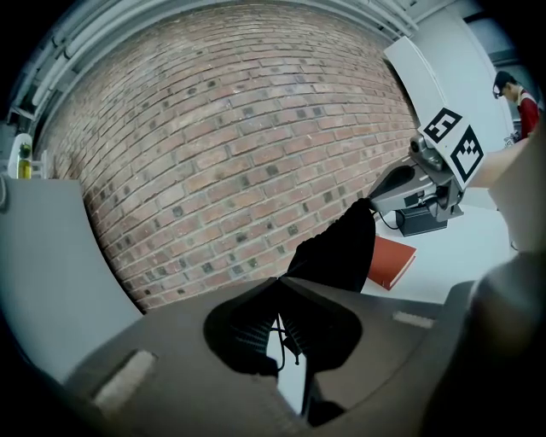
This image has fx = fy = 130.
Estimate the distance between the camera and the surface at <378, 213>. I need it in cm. Around 58.5 cm
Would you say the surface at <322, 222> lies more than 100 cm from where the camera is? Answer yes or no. No
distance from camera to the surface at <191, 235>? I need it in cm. Around 40.9 cm
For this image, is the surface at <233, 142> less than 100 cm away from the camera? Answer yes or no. Yes
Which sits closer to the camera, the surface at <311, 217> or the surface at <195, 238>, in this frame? The surface at <195, 238>
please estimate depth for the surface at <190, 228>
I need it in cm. Around 40.5 cm
